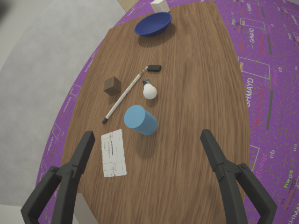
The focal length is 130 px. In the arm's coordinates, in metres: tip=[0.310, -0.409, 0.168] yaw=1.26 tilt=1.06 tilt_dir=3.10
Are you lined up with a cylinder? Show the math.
Cylinder: at (140, 120)
Where the gripper would land if it went straight down: (172, 147)
Gap right in the picture ≈ -0.031 m
Gap up in the picture ≈ 0.033 m
Picture right, in the arm's axes = (cos(yaw), sin(yaw)) = (cos(1.26), sin(1.26)) = (0.306, 0.952)
Picture up, in the arm's axes = (-sin(yaw), cos(yaw)) = (-0.952, 0.306)
Move = gap right · picture right + gap up · picture up = -0.031 · (0.306, 0.952) + 0.033 · (-0.952, 0.306) = (-0.041, -0.019) m
Goal = tip + move = (0.310, -0.409) + (-0.041, -0.019) = (0.269, -0.428) m
Distance to move = √((-0.041)² + (-0.019)²) = 0.045 m
Lined up (within 0.02 m)? 0.045 ≥ 0.02, so no
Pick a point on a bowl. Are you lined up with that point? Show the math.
Bowl: at (153, 24)
Where the gripper would land if it went straight down: (172, 147)
Gap right in the picture ≈ -0.017 m
Gap up in the picture ≈ 0.335 m
Picture right, in the arm's axes = (cos(yaw), sin(yaw)) = (cos(1.26), sin(1.26)) = (0.306, 0.952)
Picture up, in the arm's axes = (-sin(yaw), cos(yaw)) = (-0.952, 0.306)
Move = gap right · picture right + gap up · picture up = -0.017 · (0.306, 0.952) + 0.335 · (-0.952, 0.306) = (-0.324, 0.086) m
Goal = tip + move = (0.310, -0.409) + (-0.324, 0.086) = (-0.014, -0.323) m
Distance to move = √((-0.324)² + 0.086²) = 0.335 m
Lined up (within 0.02 m)? 0.335 ≥ 0.02, so no
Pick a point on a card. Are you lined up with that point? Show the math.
Card: at (113, 154)
Where the gripper would land if it went straight down: (172, 147)
Gap right in the picture ≈ -0.113 m
Gap up in the picture ≈ -0.006 m
Picture right, in the arm's axes = (cos(yaw), sin(yaw)) = (cos(1.26), sin(1.26)) = (0.306, 0.952)
Picture up, in the arm's axes = (-sin(yaw), cos(yaw)) = (-0.952, 0.306)
Move = gap right · picture right + gap up · picture up = -0.113 · (0.306, 0.952) + (-0.006) · (-0.952, 0.306) = (-0.029, -0.109) m
Goal = tip + move = (0.310, -0.409) + (-0.029, -0.109) = (0.281, -0.518) m
Distance to move = √((-0.029)² + (-0.109)²) = 0.113 m
Lined up (within 0.02 m)? 0.113 ≥ 0.02, so no
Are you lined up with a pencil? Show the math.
Pencil: at (122, 97)
Where the gripper would land if it went straight down: (172, 147)
Gap right in the picture ≈ -0.096 m
Gap up in the picture ≈ 0.107 m
Picture right, in the arm's axes = (cos(yaw), sin(yaw)) = (cos(1.26), sin(1.26)) = (0.306, 0.952)
Picture up, in the arm's axes = (-sin(yaw), cos(yaw)) = (-0.952, 0.306)
Move = gap right · picture right + gap up · picture up = -0.096 · (0.306, 0.952) + 0.107 · (-0.952, 0.306) = (-0.131, -0.059) m
Goal = tip + move = (0.310, -0.409) + (-0.131, -0.059) = (0.179, -0.468) m
Distance to move = √((-0.131)² + (-0.059)²) = 0.144 m
Lined up (within 0.02 m)? 0.144 ≥ 0.02, so no
